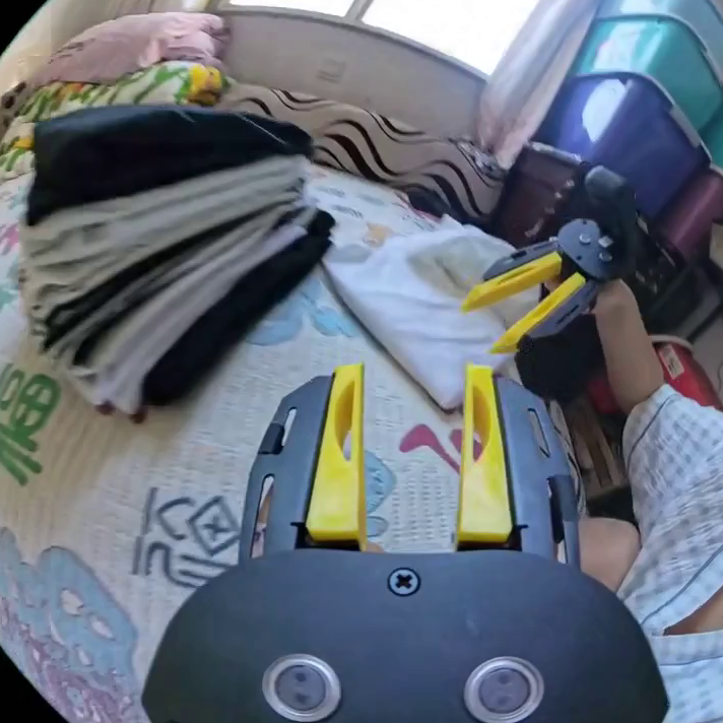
* **measured distance pixel (x=207, y=148) to pixel (x=283, y=269) (inches):** 5.6
* **farther of pixel (x=346, y=573) and pixel (x=186, y=272):** pixel (x=186, y=272)
* **nearest pick (pixel (x=286, y=229), pixel (x=223, y=293)):** pixel (x=223, y=293)
